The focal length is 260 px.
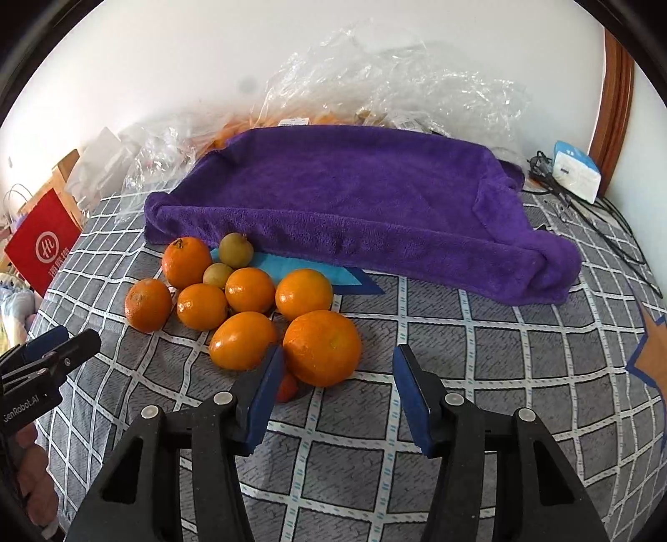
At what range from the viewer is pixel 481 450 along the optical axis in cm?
5.0

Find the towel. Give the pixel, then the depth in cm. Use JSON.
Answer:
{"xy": [354, 200], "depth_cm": 22.8}

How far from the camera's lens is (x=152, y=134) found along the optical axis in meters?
0.301

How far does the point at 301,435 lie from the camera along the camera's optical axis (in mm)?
113

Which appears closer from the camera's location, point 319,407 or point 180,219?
point 319,407

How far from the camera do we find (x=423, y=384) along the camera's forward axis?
0.273 feet

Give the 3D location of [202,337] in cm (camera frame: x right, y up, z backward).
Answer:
(-9.1, -3.5, -15.3)

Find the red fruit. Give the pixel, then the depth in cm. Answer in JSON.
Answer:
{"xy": [288, 387], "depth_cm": 12.0}

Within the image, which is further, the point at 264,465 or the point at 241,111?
the point at 241,111

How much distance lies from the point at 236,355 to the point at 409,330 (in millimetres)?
100

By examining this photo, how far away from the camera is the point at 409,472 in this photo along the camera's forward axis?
0.097m

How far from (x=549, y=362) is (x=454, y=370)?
0.074 m

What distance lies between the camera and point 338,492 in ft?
0.306

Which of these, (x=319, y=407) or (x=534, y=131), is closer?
(x=319, y=407)

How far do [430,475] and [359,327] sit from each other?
9.5 cm

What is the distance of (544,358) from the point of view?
125 millimetres

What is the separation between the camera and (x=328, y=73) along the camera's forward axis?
1.022 feet

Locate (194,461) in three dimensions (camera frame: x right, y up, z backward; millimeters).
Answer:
(-36, -44, -45)

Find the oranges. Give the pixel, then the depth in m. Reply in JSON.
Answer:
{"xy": [250, 290], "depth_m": 0.150}

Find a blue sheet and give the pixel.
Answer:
(336, 276)

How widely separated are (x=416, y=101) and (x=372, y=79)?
0.080 metres
